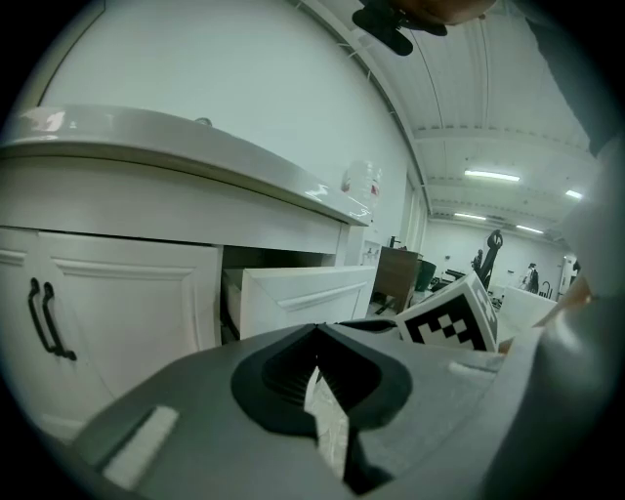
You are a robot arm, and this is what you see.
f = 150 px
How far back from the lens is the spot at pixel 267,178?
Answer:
Approx. 0.183 m
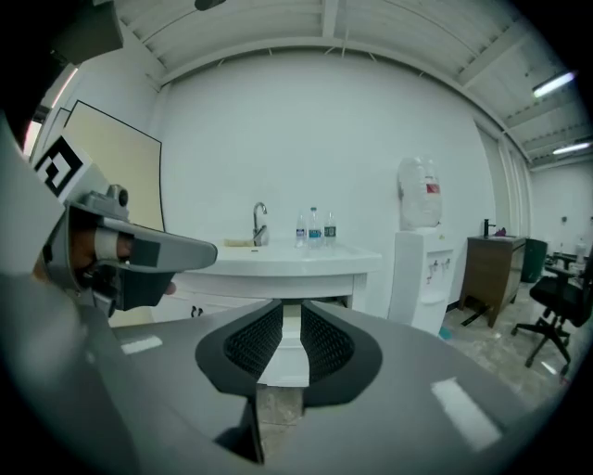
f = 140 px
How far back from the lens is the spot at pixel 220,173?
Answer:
Approx. 0.877 m
